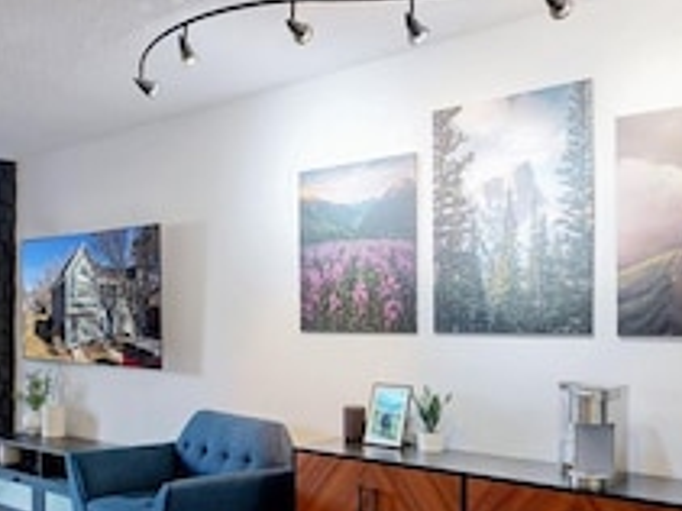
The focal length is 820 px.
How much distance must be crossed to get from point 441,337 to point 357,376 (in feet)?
1.58

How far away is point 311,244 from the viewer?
4.08 m

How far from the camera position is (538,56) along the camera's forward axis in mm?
3485

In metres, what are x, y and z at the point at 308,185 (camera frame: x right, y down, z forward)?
(-0.20, -0.33, 4.10)

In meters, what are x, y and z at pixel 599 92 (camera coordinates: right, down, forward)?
(0.90, -0.58, 3.33)

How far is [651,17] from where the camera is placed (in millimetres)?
3251

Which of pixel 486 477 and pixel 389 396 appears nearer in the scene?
pixel 486 477

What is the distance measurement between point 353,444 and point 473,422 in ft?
1.67

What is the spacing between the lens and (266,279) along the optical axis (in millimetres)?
4275

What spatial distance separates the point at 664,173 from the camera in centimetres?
316

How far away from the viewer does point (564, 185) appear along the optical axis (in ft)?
11.0

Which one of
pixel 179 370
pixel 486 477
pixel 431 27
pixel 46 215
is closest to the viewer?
pixel 486 477

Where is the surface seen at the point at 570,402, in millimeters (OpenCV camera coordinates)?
(778, 539, 3109)

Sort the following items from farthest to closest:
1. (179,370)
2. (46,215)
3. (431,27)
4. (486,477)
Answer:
(46,215) > (179,370) > (431,27) > (486,477)

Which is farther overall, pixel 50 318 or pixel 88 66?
pixel 50 318

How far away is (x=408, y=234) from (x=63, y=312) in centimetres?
254

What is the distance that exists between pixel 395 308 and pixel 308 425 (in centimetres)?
79

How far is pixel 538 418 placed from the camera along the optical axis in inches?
133

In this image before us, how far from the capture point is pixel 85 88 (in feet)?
13.5

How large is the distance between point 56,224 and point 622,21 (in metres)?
3.72

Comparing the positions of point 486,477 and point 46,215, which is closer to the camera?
point 486,477

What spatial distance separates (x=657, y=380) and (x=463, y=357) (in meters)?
0.74

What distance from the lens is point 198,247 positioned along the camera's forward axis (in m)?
4.59
